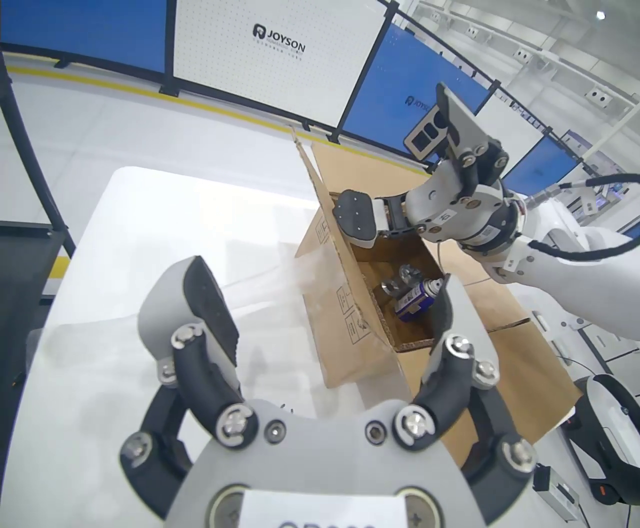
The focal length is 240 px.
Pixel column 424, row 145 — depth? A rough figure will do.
255 millimetres
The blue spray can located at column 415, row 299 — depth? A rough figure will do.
405 millimetres
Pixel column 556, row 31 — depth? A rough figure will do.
3566 millimetres
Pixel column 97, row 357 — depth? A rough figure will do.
254 millimetres
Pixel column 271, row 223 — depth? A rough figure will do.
491 millimetres
